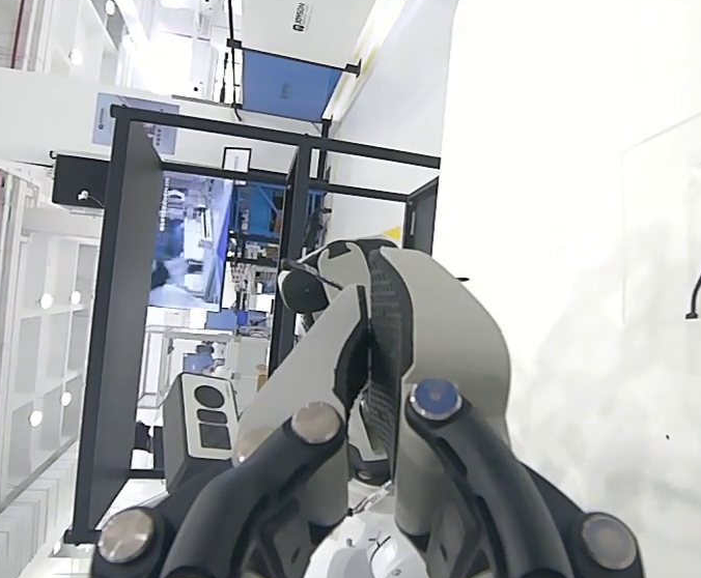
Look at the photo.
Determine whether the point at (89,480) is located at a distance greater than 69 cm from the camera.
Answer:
yes
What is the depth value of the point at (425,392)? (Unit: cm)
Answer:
Around 8.7 cm.
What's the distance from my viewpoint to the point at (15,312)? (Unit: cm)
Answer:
Somewhere near 463.4 cm.
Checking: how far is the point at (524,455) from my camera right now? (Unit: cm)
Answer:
About 38.6 cm.
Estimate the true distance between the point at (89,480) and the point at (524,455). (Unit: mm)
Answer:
The distance is about 849 mm.
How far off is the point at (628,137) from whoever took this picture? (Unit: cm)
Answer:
Roughly 29.5 cm.
